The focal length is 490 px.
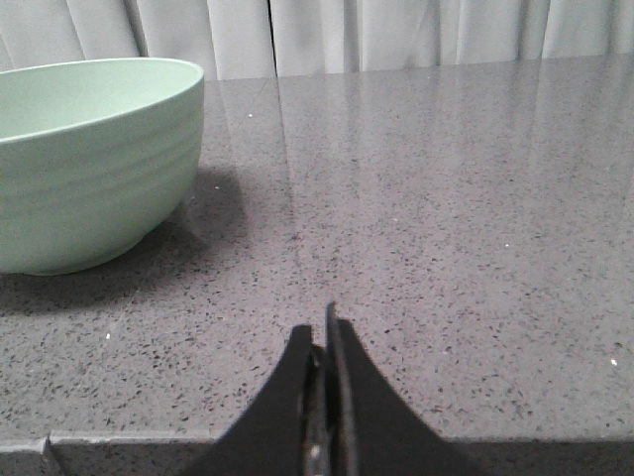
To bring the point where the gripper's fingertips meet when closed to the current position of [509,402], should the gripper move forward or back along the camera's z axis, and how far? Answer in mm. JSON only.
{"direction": "forward", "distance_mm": 73}

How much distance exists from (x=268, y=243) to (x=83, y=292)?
108 mm

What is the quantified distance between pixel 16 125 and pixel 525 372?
36.7 centimetres

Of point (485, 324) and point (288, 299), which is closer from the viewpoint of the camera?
point (485, 324)

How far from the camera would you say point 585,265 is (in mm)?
263

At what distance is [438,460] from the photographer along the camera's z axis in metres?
0.063

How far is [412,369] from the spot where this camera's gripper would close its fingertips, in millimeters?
103

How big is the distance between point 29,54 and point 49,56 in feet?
0.099

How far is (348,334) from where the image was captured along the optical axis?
10.5cm

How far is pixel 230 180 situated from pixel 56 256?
0.171 metres

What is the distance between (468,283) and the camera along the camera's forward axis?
0.257m

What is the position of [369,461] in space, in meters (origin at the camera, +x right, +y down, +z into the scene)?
(0.007, 0.030, 0.063)

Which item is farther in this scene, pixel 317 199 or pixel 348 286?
pixel 317 199

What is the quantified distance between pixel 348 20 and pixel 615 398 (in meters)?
0.637

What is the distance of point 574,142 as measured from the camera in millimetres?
417

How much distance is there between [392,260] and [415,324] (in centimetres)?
5.6

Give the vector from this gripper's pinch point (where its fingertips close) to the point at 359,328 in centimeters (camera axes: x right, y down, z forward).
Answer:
(1.8, 1.6, 11.5)

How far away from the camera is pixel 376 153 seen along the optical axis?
0.430 meters

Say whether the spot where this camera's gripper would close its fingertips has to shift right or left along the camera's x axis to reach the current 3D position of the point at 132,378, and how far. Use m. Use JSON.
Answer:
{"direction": "left", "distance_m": 0.082}

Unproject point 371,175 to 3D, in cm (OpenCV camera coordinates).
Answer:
(4.6, -4.1, 38.9)

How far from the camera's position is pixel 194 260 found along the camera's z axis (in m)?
0.295

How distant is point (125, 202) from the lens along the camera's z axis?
0.250 m

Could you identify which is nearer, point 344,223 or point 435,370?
point 435,370

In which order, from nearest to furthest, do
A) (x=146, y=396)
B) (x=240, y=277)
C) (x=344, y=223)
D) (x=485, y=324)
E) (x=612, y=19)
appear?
1. (x=146, y=396)
2. (x=485, y=324)
3. (x=240, y=277)
4. (x=344, y=223)
5. (x=612, y=19)

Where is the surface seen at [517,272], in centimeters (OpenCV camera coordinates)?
(10.8, 2.4, 26.1)

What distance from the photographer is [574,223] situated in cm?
30.1

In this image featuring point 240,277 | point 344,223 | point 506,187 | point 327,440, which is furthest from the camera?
point 506,187
